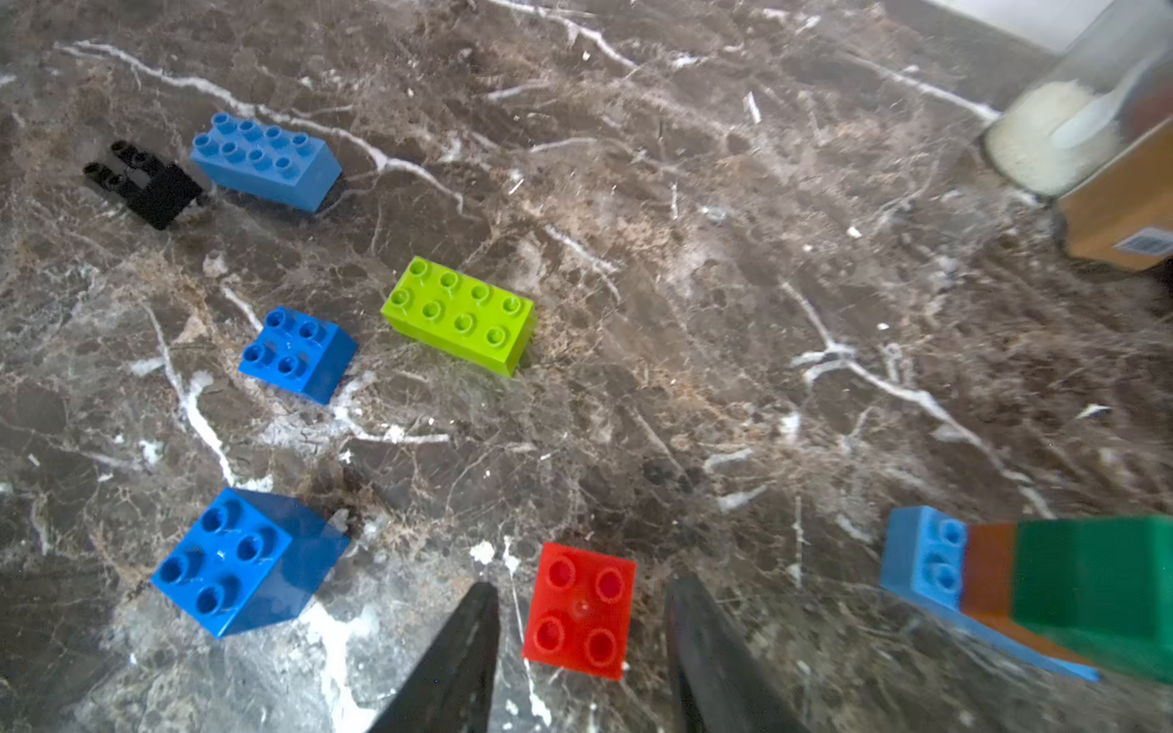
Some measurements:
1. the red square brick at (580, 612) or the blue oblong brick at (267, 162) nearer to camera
Going with the red square brick.
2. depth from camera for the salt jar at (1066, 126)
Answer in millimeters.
Somewhere near 227 millimeters.
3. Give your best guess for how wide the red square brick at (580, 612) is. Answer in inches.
Just about 1.3 inches.
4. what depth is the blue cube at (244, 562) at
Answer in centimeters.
Looks like 13.0 centimeters.
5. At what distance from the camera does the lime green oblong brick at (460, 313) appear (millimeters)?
Depth: 186 millimeters.
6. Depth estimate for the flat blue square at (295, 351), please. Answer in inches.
About 7.1 inches.
